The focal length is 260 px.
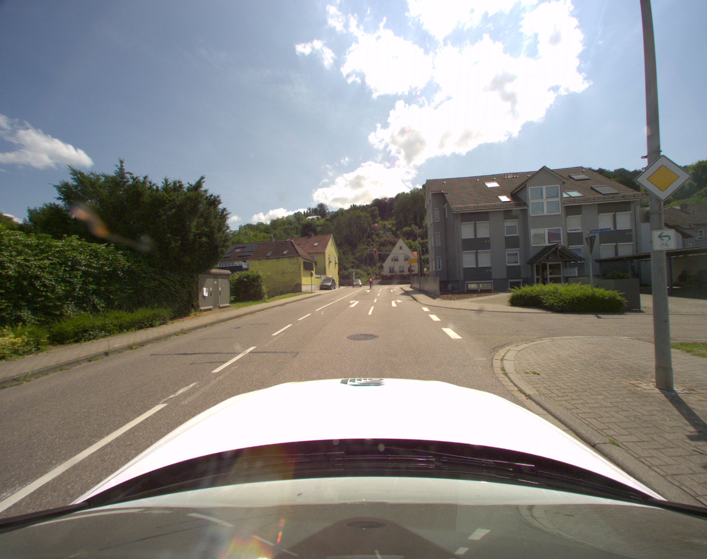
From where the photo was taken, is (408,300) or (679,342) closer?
(679,342)

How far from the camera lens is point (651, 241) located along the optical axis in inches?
942

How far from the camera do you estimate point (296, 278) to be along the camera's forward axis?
34206 mm

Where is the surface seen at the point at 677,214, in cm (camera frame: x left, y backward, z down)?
(-4490, -3724, -875)

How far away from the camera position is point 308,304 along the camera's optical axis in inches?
704

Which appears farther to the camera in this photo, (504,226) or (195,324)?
(504,226)

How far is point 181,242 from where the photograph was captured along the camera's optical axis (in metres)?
11.1

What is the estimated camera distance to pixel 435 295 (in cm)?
1962

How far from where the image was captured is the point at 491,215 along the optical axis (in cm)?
2401

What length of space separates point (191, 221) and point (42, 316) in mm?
5549

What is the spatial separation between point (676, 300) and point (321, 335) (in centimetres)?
1689

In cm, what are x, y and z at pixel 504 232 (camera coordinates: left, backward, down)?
(-1314, -2383, -401)

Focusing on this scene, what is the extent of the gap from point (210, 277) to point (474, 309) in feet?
44.6

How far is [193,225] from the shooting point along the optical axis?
11166mm

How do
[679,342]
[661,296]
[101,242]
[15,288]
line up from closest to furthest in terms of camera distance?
[679,342], [15,288], [101,242], [661,296]

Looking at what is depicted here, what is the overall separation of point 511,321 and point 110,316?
13234mm

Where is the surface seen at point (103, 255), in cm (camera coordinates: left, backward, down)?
(810, -842, -70)

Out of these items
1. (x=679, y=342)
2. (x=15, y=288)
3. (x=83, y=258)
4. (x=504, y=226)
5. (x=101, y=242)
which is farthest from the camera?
(x=504, y=226)

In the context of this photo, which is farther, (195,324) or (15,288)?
(195,324)

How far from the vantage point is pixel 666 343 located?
17.9 feet

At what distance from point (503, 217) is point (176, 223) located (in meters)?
24.6

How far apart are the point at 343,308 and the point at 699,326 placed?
1246cm

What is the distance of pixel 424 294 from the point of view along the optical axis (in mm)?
21709
